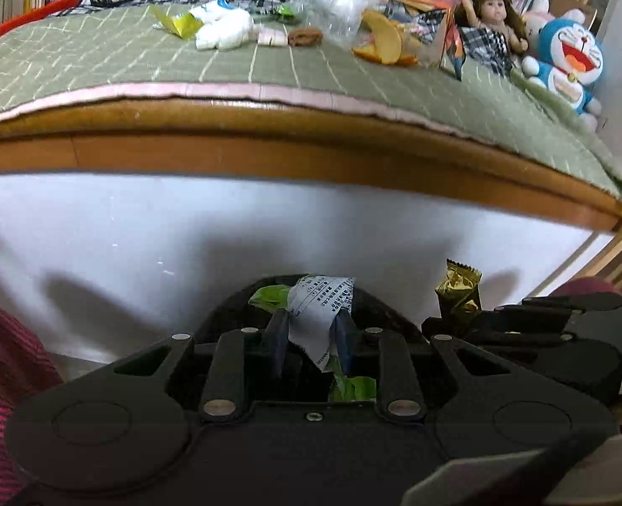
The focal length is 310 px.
what depth is the spot at column 432, row 16 at
(in millimeters) Roughly is fine.
583
Is the gap between the camera and the white tissue at column 225, row 34 smaller than 300 millimeters? Reply YES or NO.
YES
How much farther away does the doll at column 490, row 16 sit than the spot at column 486, row 139 in millimeters? Roughly is fine.
293
Which of these is closer to the viewer: the spot at column 245, row 218 or the spot at column 510, row 49?
spot at column 245, row 218
